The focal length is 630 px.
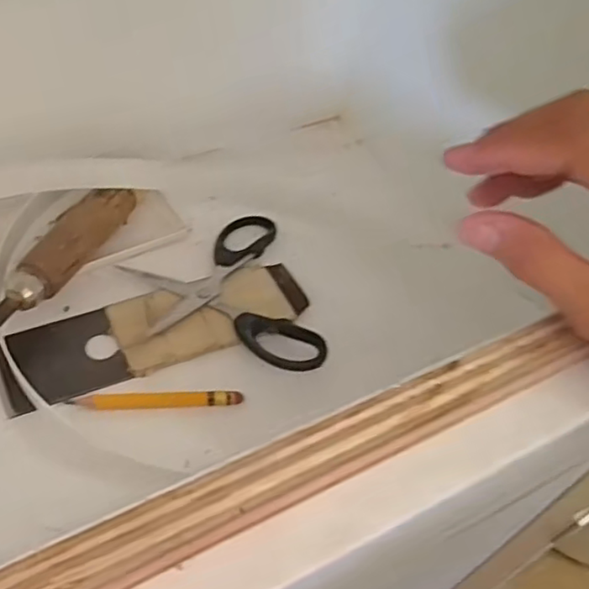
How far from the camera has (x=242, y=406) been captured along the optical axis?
332 millimetres

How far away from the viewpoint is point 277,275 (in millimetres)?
396

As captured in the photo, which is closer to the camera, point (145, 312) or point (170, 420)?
point (170, 420)

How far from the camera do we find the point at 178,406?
0.32m

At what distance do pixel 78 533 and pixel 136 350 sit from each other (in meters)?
0.16

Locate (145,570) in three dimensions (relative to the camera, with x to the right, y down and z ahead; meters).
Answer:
(-0.044, 0.082, 0.185)

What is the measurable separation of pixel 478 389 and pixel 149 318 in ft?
0.61

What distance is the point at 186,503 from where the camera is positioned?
19.8 cm

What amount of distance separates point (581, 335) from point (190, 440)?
0.18m

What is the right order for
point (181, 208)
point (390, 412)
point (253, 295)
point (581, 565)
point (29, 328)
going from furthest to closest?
point (581, 565) > point (181, 208) > point (253, 295) > point (29, 328) > point (390, 412)

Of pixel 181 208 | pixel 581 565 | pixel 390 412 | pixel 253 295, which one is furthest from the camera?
pixel 581 565

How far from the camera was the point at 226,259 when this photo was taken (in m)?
0.39

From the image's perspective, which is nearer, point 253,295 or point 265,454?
point 265,454

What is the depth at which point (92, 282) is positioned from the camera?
36.9cm

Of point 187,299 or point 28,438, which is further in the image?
point 187,299

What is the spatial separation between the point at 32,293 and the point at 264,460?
0.18 meters

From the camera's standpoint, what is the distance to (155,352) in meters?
0.34

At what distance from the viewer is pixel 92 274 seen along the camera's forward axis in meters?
0.37

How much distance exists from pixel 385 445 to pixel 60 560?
0.372ft

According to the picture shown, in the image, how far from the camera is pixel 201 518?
19.6cm

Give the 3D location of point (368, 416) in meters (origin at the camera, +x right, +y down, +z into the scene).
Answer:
(0.026, 0.043, 0.232)

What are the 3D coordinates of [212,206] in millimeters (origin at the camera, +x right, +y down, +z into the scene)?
(-55, -59, 421)
